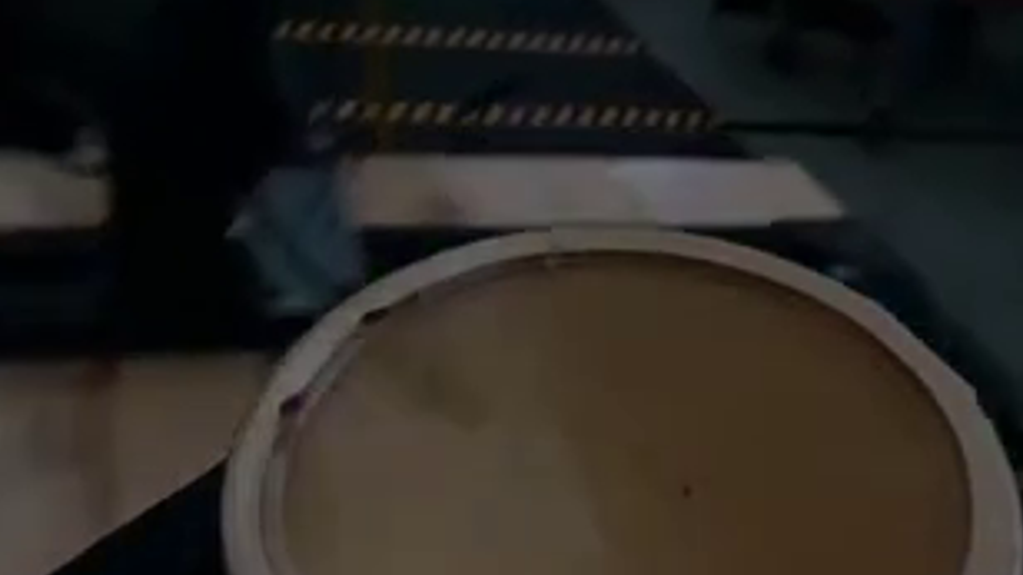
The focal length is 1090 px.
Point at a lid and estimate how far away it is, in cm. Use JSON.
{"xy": [632, 500], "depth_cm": 9.4}
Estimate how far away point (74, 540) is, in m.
0.374
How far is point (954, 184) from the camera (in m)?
2.789
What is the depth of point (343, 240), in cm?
51.3
